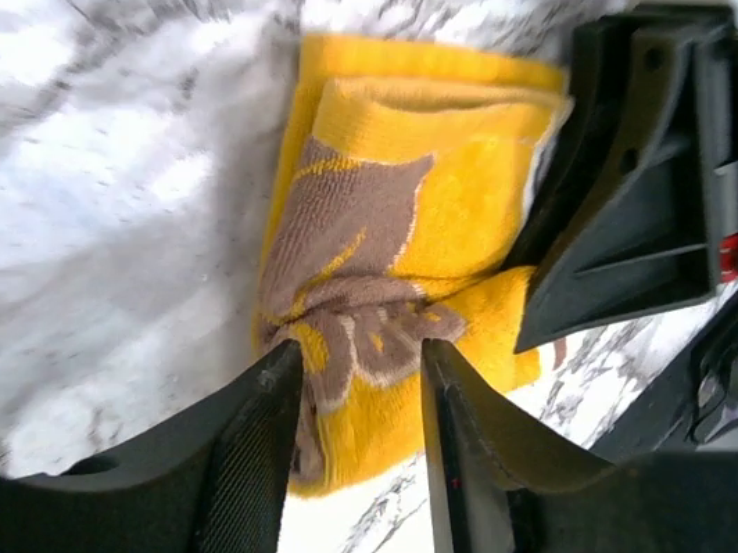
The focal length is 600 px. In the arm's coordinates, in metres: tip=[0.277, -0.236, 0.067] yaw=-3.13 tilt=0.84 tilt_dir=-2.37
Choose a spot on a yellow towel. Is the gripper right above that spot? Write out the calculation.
Yellow towel: pixel (422, 119)
Spot straight below the gripper: (289, 310)
Error right in the image ≈ 0.038 m
Error up in the image ≈ 0.053 m
Image right, in the arm's axes = (cos(yaw), sin(yaw)) = (cos(-3.13), sin(-3.13)) = (-1.000, -0.012)
Image up, in the arm's axes = (-sin(yaw), cos(yaw)) = (0.012, -1.000)
Move = error right × image right + error up × image up = 0.038 × (-1.000, -0.012) + 0.053 × (0.012, -1.000) = (-0.037, -0.053) m
Target = tip + move = (0.277, -0.236) + (-0.037, -0.053) = (0.240, -0.289) m
Length of the move = √((-0.037)² + (-0.053)²) = 0.065 m
Lined up (within 0.02 m)? 0.065 ≥ 0.02, so no
